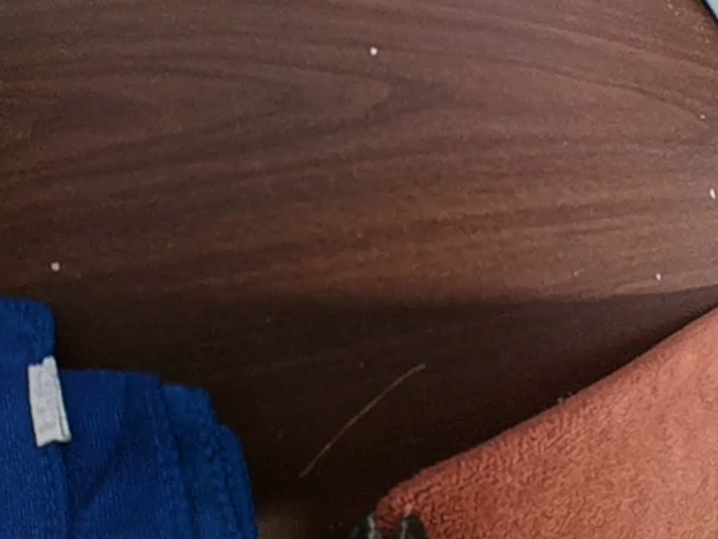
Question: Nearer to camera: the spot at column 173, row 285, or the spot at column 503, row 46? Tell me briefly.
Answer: That's the spot at column 173, row 285.

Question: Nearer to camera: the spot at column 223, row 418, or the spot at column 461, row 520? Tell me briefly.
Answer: That's the spot at column 461, row 520.

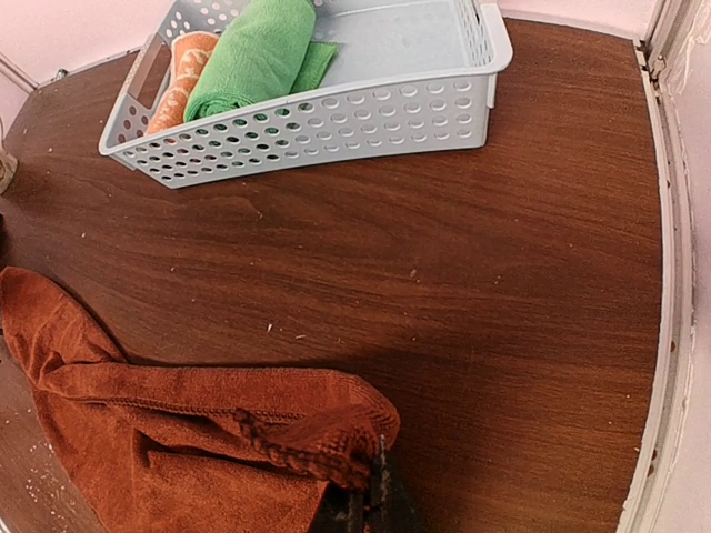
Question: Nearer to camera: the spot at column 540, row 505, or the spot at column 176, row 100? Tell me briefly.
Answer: That's the spot at column 540, row 505.

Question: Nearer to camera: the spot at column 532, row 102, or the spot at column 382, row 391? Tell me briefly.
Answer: That's the spot at column 382, row 391.

